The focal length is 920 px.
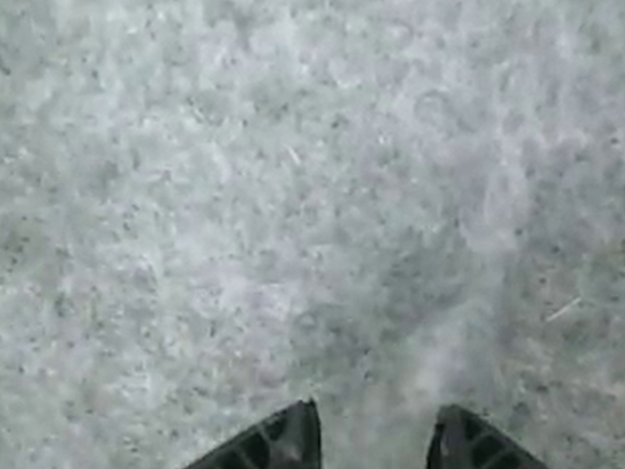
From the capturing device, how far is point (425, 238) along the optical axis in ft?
0.449

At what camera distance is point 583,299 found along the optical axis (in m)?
0.133

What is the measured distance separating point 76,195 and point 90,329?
21 mm

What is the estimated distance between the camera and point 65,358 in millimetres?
143

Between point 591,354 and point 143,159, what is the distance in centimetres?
7.3

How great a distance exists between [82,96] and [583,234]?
79 mm

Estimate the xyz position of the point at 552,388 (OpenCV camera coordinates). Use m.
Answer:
(0.035, 0.023, 0.133)

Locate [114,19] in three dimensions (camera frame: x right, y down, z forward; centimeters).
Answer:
(-3.0, -3.3, 14.5)

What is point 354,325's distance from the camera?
0.451 feet

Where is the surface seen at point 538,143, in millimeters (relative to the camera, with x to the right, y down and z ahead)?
(33, -13, 135)

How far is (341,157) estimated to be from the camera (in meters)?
0.140

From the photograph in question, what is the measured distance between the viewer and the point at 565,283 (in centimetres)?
13.4

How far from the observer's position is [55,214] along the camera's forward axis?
5.68 inches

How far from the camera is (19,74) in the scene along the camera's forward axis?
0.146 m

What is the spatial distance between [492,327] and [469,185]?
0.021m

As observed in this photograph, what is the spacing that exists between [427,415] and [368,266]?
2.4 cm

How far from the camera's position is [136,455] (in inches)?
5.53
